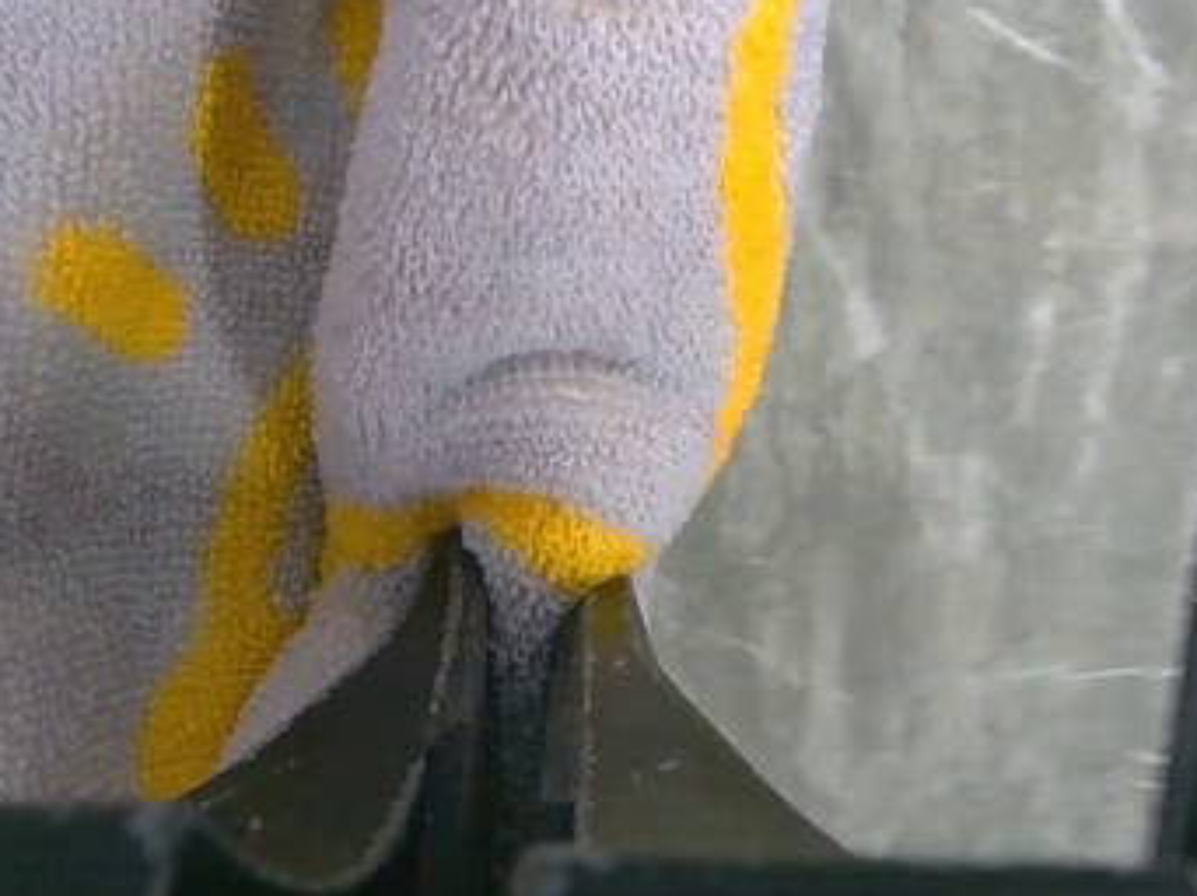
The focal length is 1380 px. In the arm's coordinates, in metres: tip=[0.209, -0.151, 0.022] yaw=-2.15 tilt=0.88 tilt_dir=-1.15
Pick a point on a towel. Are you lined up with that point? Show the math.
Towel: pixel (61, 218)
Going straight down, the gripper lands at: (446, 532)
Offset right in the image ≈ -0.046 m
Offset up in the image ≈ 0.039 m
Image right, in the arm's axes = (cos(yaw), sin(yaw)) = (cos(-2.15), sin(-2.15)) = (-0.547, -0.837)
Image up, in the arm's axes = (-sin(yaw), cos(yaw)) = (0.837, -0.547)
Move = offset right × image right + offset up × image up = -0.046 × (-0.547, -0.837) + 0.039 × (0.837, -0.547) = (0.058, 0.017) m
New position = tip + move = (0.209, -0.151) + (0.058, 0.017) = (0.267, -0.134) m
Distance to move = √(0.058² + 0.017²) = 0.060 m
Lined up (within 0.02 m)? 0.060 ≥ 0.02, so no
